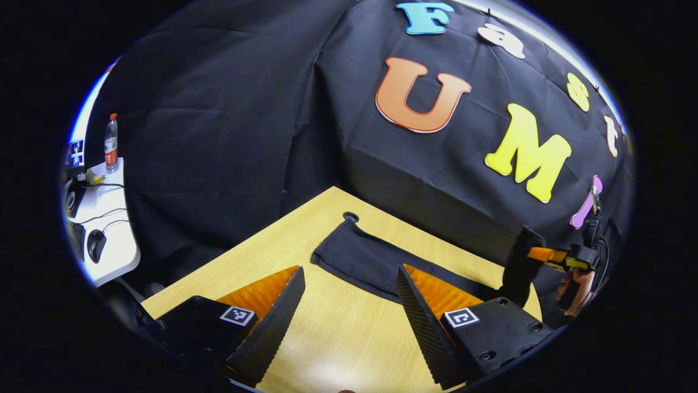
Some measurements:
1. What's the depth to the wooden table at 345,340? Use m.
0.234m
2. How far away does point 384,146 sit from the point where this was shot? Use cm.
61.9cm
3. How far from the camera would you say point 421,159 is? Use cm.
59.1cm
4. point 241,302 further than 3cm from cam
Yes
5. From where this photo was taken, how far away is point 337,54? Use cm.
53.0cm
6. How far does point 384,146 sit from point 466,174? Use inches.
11.8in
